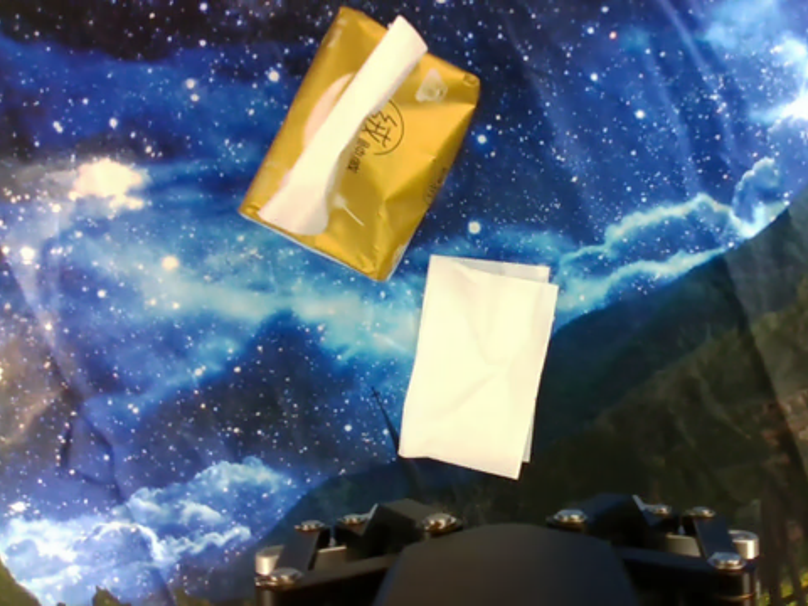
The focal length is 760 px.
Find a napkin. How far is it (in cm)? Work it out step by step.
Position in the image: (490, 297)
Edge pixels: (461, 464), (495, 262)
Apparent size = √((495 − 461)² + (464 − 262)²) = 205 px
True size ≈ 13.5 cm
Depth = focal length × true size / apparent size = 760 × 13.5 / 205 = 50.0 cm
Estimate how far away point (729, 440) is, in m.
0.52
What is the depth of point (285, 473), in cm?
49.2
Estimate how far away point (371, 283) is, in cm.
48.9
